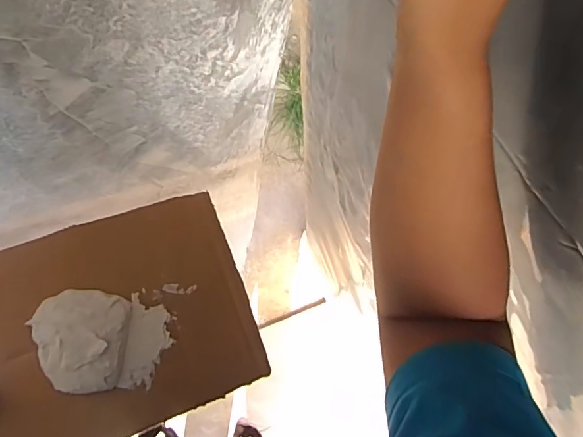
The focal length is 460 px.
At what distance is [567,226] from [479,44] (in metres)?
0.150

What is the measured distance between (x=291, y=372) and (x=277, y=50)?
51.69 inches

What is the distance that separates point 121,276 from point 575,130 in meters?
0.362

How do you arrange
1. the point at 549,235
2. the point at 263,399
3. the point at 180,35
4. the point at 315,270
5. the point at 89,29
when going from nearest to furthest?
the point at 89,29
the point at 180,35
the point at 549,235
the point at 263,399
the point at 315,270

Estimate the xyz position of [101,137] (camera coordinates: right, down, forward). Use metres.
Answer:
(-0.159, -0.067, 0.369)

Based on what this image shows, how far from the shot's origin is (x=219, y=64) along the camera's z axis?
354mm

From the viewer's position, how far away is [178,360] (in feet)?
1.323

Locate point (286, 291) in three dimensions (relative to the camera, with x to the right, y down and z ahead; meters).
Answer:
(-0.022, 0.271, 1.684)

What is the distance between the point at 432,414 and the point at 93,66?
0.321m

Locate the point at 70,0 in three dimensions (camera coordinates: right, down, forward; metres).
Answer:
(-0.130, -0.128, 0.257)

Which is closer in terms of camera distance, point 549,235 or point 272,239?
point 549,235

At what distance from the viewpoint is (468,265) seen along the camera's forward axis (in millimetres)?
322

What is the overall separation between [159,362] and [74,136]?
0.207 m

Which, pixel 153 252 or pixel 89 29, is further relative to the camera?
pixel 153 252

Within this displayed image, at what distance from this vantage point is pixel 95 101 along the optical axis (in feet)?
1.089

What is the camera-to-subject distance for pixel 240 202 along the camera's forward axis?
0.586 m

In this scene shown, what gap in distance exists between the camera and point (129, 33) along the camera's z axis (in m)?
0.294

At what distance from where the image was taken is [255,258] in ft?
5.648

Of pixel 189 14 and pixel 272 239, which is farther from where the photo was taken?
pixel 272 239

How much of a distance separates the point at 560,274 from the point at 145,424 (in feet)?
1.142

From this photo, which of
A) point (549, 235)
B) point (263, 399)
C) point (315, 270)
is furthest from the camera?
point (315, 270)

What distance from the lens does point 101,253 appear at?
1.340 feet

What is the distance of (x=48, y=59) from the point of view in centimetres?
28.4
